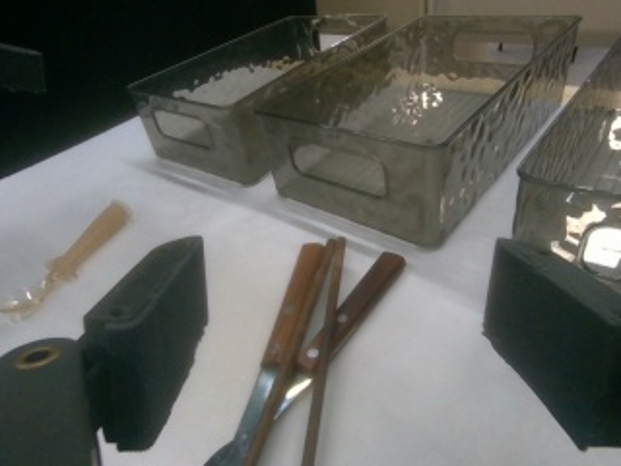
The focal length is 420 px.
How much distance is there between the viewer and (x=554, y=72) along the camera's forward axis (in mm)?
356

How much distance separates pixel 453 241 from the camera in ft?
0.928

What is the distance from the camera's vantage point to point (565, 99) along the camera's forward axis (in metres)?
0.415

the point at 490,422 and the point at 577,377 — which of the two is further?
the point at 490,422

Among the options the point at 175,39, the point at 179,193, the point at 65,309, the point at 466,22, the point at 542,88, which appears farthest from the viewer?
the point at 175,39

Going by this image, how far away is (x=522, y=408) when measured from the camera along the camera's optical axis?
19.0cm

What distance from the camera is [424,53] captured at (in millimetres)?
468

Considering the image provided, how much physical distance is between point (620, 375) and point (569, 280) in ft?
0.058

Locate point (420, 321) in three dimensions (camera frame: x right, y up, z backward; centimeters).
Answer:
(6.1, -5.0, -23.7)

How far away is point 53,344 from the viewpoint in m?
0.064

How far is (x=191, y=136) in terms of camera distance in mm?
391

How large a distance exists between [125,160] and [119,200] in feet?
0.292

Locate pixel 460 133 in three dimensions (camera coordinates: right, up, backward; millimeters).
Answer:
(86, 57, -242)

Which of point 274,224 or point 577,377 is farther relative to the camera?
point 274,224

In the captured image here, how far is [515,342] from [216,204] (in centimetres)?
30.9

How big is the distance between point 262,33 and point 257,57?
0.031 m

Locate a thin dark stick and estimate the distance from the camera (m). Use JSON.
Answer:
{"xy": [305, 313], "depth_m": 0.240}

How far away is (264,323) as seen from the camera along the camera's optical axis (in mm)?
253

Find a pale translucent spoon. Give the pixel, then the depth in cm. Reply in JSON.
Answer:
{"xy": [63, 265], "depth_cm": 32.9}
